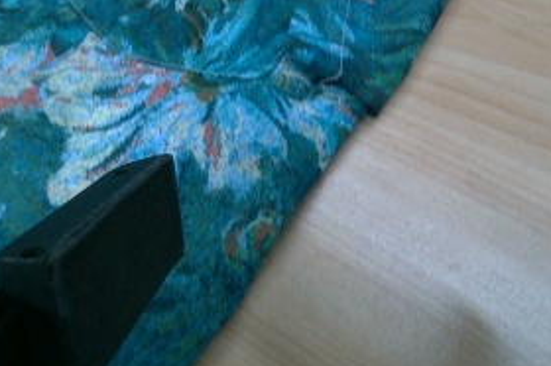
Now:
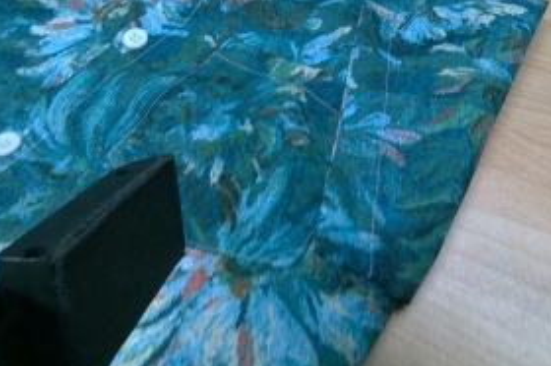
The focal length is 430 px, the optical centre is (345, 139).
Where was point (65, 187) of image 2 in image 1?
[16, 20]
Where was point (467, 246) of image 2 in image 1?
[434, 75]
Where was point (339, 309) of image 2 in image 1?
[308, 110]
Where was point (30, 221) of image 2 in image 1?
out of view
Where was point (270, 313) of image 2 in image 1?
[238, 111]
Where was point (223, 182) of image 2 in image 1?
[189, 10]
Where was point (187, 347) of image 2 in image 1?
[151, 141]
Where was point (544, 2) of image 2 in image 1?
out of view
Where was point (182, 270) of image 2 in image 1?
[145, 84]
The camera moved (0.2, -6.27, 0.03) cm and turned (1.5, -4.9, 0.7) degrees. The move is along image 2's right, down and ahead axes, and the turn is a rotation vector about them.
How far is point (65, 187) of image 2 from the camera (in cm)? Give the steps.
Same point in image 1: (16, 20)
Lens distortion: small
Without the rotation = (16, 20) rotated by (-1.5, 4.9, -0.7) degrees = (71, 42)
Parallax in y = 42 - 187 = -145 px
Pixels from centre = 42 - 139 = -97 px
Depth = (focal length * move down - pixels from centre * move ahead) / parallax = (430 * (-6.27) - (-97) * 0.03) / (-145) = (-2696.1 - (-2.91)) / (-145) = -2693.19 / (-145) = 18.6 cm
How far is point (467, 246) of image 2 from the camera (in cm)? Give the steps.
Same point in image 1: (434, 75)
Lens distortion: small
Without the rotation = (434, 75) rotated by (-1.5, 4.9, -0.7) degrees = (472, 84)
Parallax in y = 84 - 246 = -162 px
Pixels from centre = 84 - 139 = -55 px
Depth = (focal length * move down - pixels from centre * move ahead) / parallax = (430 * (-6.27) - (-55) * 0.03) / (-162) = (-2696.1 - (-1.65)) / (-162) = -2694.45 / (-162) = 16.6 cm
